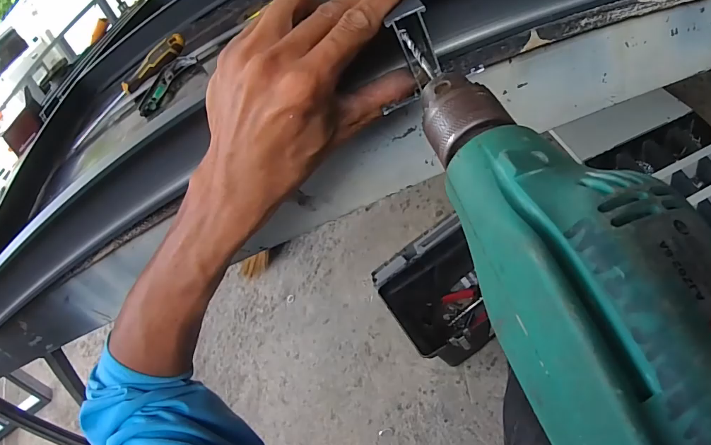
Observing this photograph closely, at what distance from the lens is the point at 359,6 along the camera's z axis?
19.3 cm

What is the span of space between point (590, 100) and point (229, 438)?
0.372 m

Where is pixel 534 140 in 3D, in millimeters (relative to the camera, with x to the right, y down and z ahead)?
(52, -25, 119)

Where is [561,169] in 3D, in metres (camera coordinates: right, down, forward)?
(0.055, -0.015, 0.108)

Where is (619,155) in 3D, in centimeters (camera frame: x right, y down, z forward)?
(64.0, -16.5, 91.1)

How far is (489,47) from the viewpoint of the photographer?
23.5 centimetres

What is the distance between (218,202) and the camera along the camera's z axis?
0.233m

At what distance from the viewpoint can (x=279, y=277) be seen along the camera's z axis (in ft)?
4.362

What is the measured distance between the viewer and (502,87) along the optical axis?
10.30 inches

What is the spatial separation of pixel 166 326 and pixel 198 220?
0.086m

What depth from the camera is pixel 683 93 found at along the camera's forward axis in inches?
39.92

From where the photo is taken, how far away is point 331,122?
0.694 ft

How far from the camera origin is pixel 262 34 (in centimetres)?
19.7

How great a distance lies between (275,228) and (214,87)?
5.39 inches

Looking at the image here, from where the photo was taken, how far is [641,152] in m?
0.915
